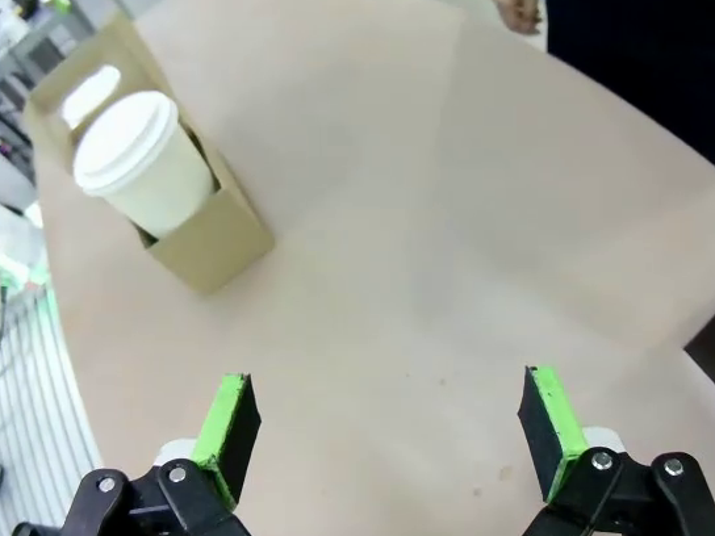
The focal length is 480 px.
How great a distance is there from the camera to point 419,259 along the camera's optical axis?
1.267 feet

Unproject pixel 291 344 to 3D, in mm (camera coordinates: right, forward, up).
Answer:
(-54, 384, -62)

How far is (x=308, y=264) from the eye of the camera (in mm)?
415

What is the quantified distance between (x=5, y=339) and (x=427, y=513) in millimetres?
803

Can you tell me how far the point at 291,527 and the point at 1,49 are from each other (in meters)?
2.209

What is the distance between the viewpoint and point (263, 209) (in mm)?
459

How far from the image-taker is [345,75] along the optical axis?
20.41 inches

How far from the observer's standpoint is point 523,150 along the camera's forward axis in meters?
0.404

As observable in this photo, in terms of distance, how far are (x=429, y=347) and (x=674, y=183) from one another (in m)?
0.257

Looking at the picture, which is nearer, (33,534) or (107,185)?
(107,185)

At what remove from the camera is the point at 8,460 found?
588mm

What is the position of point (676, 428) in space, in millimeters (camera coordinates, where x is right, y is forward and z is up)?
(220, 268, -113)

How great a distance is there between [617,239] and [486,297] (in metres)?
0.117

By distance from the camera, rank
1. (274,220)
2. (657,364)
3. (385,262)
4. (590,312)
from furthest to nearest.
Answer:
(274,220) → (385,262) → (590,312) → (657,364)

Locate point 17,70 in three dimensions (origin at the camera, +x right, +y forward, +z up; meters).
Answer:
(-1.507, 1.608, 0.864)

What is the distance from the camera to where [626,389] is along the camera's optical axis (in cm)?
29.3

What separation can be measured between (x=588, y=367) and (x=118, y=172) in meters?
0.359

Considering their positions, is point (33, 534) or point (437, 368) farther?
point (33, 534)

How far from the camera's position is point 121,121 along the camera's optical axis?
32.5cm

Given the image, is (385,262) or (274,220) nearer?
(385,262)

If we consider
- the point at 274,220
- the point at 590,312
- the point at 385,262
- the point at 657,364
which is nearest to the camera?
the point at 657,364

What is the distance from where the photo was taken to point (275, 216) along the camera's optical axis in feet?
1.477

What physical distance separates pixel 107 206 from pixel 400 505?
48.2cm
